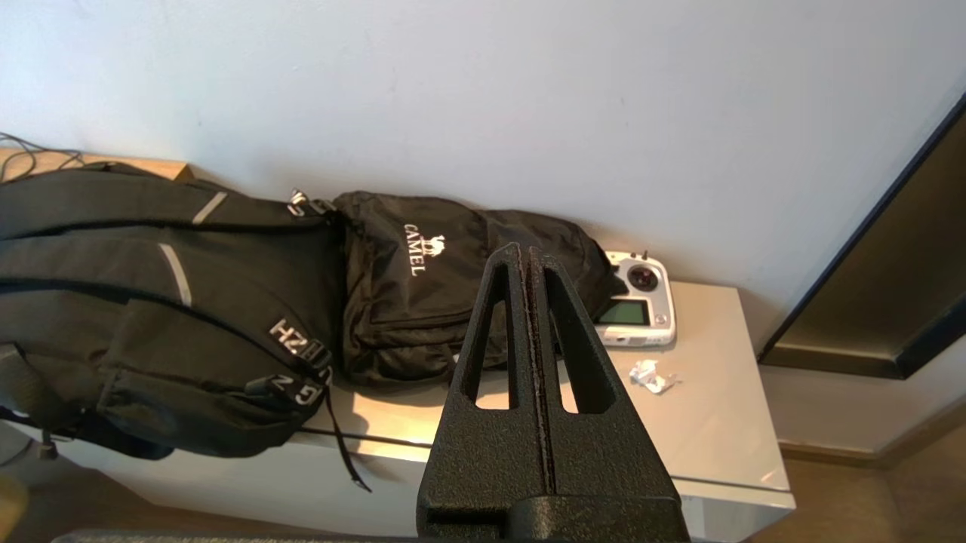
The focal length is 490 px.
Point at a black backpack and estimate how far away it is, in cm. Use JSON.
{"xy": [172, 281], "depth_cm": 48.2}
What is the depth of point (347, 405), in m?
0.642
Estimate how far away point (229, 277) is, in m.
0.516
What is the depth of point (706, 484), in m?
0.590
